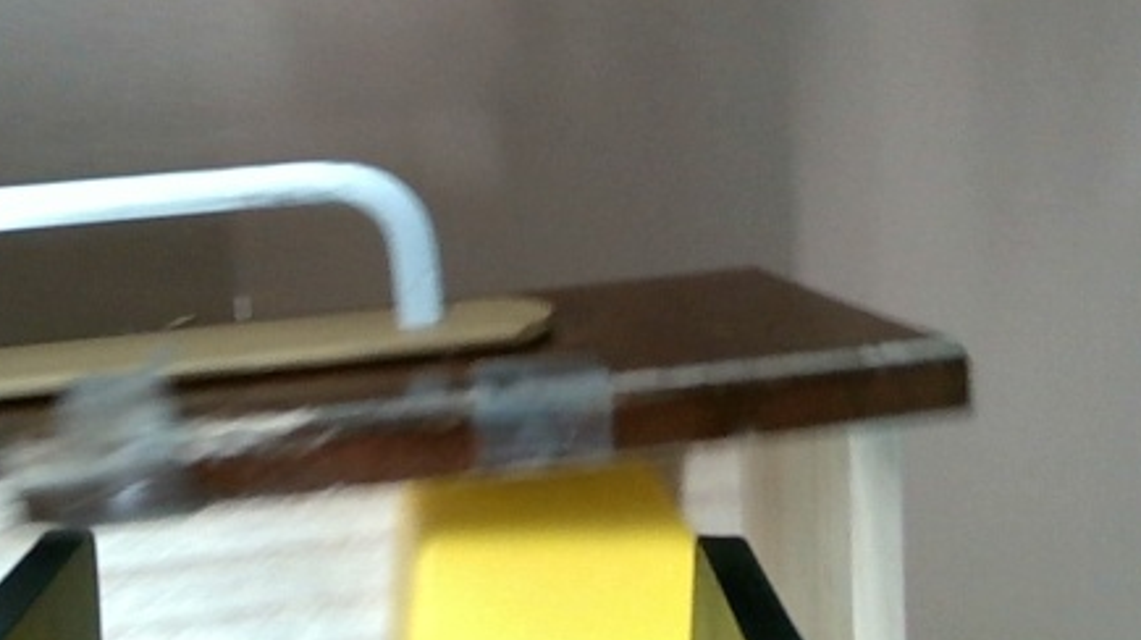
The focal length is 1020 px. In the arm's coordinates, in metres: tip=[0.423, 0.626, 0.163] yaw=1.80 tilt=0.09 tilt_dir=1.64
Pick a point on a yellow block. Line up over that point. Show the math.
Yellow block: at (544, 633)
Spot straight below the gripper: (385, 307)
Offset right in the picture ≈ 0.031 m
Offset up in the picture ≈ -0.040 m
Picture right, in the arm's axes = (cos(yaw), sin(yaw)) = (cos(1.80), sin(1.80)) = (-0.227, 0.974)
Picture up, in the arm's axes = (-sin(yaw), cos(yaw)) = (-0.974, -0.227)
Move = offset right * picture right + offset up * picture up = 0.031 * (-0.227, 0.974) + (-0.040) * (-0.974, -0.227) = (0.032, 0.039) m
Target = tip + move = (0.423, 0.626) + (0.032, 0.039) = (0.455, 0.665) m
Length of the move = sqrt(0.032^2 + 0.039^2) = 0.050 m
Lined up before the move (within 0.02 m)? 0.050 >= 0.02, so no
